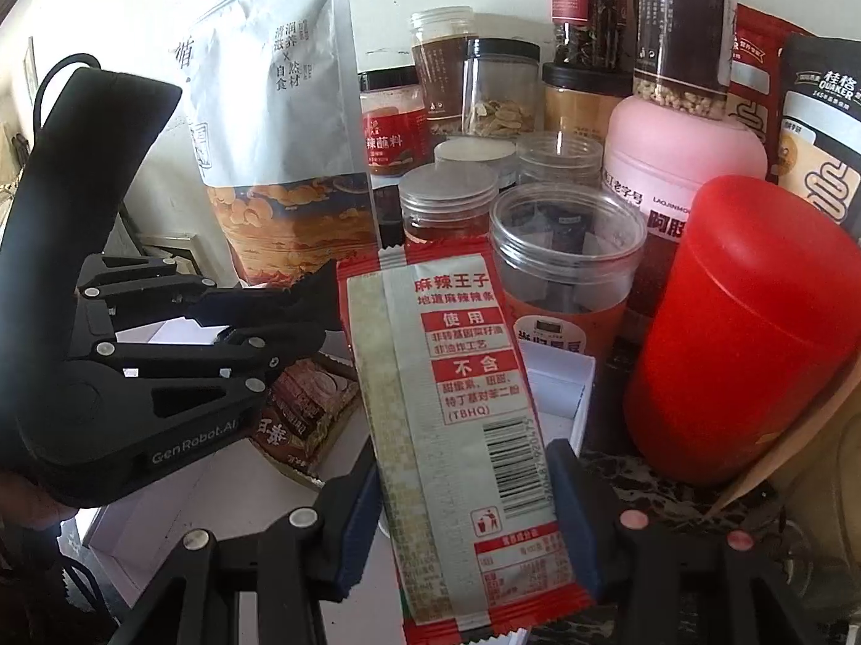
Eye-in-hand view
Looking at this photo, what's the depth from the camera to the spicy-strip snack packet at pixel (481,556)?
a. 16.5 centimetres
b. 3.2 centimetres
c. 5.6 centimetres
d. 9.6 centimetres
d. 9.6 centimetres
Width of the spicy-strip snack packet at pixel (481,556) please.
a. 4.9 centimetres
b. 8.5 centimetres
a. 4.9 centimetres
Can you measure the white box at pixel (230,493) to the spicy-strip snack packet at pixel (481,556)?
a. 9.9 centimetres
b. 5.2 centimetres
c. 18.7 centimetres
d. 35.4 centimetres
c. 18.7 centimetres
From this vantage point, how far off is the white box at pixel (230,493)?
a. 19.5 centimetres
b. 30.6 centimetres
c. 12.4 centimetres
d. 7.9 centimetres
a. 19.5 centimetres
